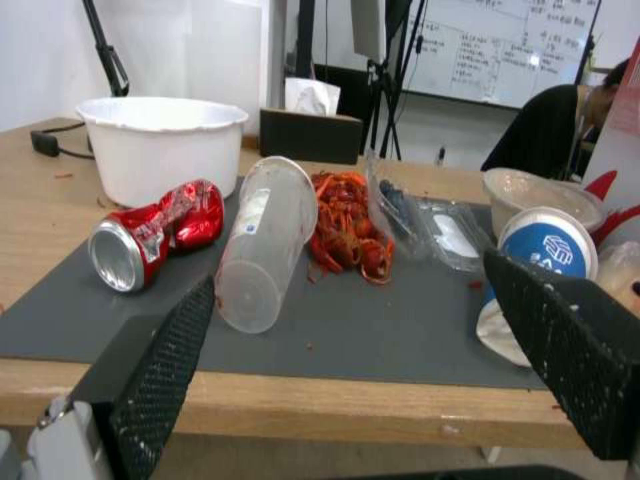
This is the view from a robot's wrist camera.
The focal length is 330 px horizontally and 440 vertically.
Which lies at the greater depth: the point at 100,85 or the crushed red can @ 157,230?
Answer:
The point at 100,85 lies farther out.
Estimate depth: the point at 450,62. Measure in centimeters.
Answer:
Around 242.2 cm.
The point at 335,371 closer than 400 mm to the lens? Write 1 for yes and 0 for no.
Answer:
1
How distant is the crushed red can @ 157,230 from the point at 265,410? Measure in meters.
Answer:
Looks like 0.172 m.
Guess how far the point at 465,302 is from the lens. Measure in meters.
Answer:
Depth: 0.365 m.
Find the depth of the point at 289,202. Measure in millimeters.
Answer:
Its depth is about 327 mm.
